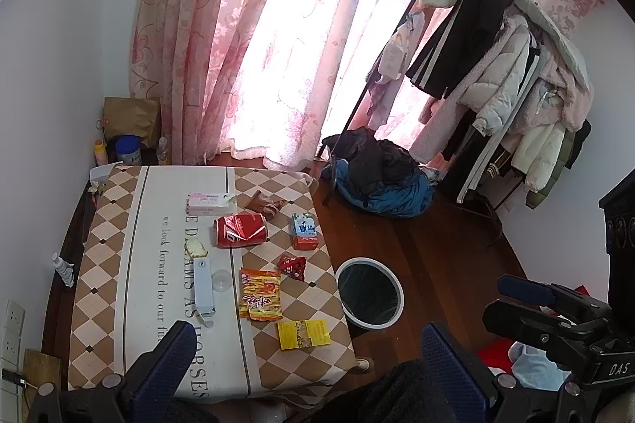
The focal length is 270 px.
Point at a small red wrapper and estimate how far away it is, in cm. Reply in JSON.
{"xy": [293, 267], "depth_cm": 54.6}
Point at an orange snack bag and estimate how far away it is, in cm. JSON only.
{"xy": [260, 294], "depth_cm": 50.1}
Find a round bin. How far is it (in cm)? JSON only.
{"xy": [370, 295], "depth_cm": 94.6}
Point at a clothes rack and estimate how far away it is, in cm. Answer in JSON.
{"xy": [506, 88], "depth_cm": 73.6}
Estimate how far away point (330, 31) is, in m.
0.825
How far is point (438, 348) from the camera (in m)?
0.093
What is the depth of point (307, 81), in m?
1.008
